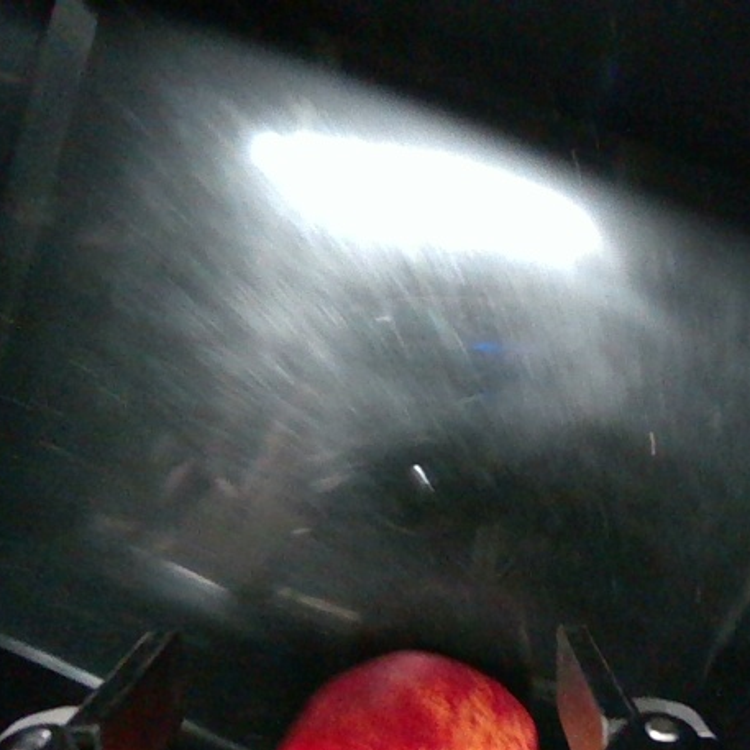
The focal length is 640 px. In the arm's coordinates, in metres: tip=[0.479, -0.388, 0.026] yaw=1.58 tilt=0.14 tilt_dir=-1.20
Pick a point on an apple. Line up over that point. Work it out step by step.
Apple: at (411, 717)
Going straight down, the gripper lands at: (393, 588)
Gap right in the image: about 0.010 m
Gap up in the image: about -0.019 m
Image right, in the arm's axes = (cos(yaw), sin(yaw)) = (cos(1.58), sin(1.58)) = (-0.009, 1.000)
Image up, in the arm's axes = (-sin(yaw), cos(yaw)) = (-1.000, -0.009)
Move = gap right * image right + gap up * image up = 0.010 * (-0.009, 1.000) + (-0.019) * (-1.000, -0.009) = (0.019, 0.010) m
Goal = tip + move = (0.479, -0.388) + (0.019, 0.010) = (0.498, -0.378) m
Length of the move = sqrt(0.019^2 + 0.010^2) = 0.021 m
Lined up before moving (within 0.02 m)? 0.021 >= 0.02, so no
